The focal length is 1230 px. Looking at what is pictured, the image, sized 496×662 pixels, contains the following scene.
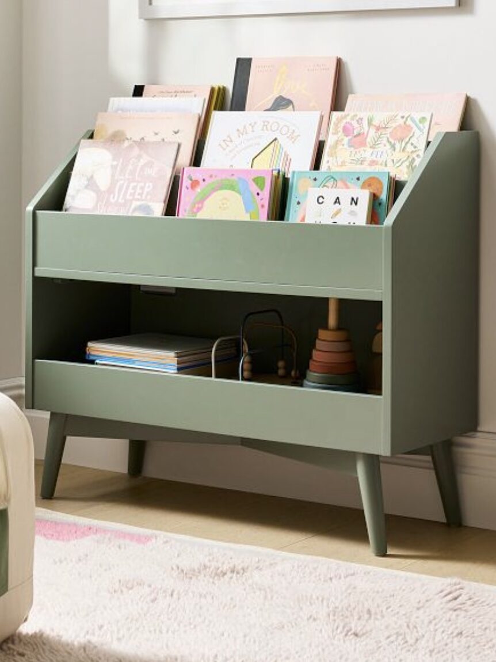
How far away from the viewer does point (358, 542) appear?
8.58 feet

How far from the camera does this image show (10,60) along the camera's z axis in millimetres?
3273

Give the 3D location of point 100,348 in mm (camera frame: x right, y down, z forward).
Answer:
(-349, 41, 2898)

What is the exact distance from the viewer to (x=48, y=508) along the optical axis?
9.34 feet

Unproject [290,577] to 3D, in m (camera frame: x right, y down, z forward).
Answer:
(0.08, 0.46, 2.28)

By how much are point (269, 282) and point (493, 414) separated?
1.96 feet

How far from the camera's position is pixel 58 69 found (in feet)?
10.7

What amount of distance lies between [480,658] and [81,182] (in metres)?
1.54

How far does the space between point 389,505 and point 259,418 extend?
0.44 metres

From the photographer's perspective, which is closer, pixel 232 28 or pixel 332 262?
pixel 332 262

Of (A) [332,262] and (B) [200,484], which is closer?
(A) [332,262]

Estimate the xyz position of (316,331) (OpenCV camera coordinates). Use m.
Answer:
(0.16, 0.00, 2.90)

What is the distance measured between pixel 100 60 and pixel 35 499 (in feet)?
3.75

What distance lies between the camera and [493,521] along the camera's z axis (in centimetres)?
273

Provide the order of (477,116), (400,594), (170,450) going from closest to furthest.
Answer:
(400,594)
(477,116)
(170,450)

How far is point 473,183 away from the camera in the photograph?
266 cm

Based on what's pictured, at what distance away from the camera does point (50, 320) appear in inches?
117

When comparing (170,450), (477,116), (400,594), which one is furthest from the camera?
(170,450)

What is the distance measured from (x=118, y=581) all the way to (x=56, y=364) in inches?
30.8

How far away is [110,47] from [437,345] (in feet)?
4.02

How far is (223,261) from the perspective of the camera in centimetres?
263

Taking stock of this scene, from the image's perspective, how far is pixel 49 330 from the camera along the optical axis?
298 centimetres

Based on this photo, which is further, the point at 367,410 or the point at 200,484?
the point at 200,484
